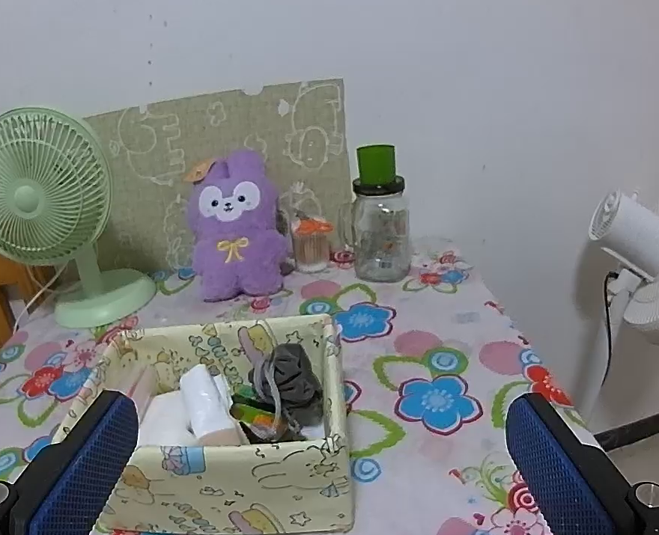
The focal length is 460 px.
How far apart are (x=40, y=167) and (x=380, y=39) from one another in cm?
51.7

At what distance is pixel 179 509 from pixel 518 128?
0.733 metres

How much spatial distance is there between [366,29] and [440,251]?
1.213 feet

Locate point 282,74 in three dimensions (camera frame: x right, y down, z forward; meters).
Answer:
(-0.071, -0.295, 0.661)

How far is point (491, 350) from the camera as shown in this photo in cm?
47.0

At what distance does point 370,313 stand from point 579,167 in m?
0.506

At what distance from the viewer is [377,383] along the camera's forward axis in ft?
1.451

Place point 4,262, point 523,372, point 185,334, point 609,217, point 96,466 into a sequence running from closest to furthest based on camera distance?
point 96,466, point 185,334, point 523,372, point 609,217, point 4,262

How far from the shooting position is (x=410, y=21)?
2.096ft

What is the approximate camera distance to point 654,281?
2.070 feet

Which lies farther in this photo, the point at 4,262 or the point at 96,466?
the point at 4,262

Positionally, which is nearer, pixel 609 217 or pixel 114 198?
pixel 609 217

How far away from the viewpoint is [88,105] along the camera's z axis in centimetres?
64.9

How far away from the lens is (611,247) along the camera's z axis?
0.647 metres

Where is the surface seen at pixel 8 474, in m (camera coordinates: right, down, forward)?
(-0.308, 0.200, 0.332)

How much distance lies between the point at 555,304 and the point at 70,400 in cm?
85.5

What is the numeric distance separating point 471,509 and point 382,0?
675 mm

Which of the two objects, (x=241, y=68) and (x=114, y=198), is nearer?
(x=241, y=68)

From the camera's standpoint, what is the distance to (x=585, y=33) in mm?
649

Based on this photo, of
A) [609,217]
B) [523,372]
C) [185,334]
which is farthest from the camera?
[609,217]

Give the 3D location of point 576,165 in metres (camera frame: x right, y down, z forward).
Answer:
(0.452, -0.186, 0.745)

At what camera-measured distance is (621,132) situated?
0.723 metres

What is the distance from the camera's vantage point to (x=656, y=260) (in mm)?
615
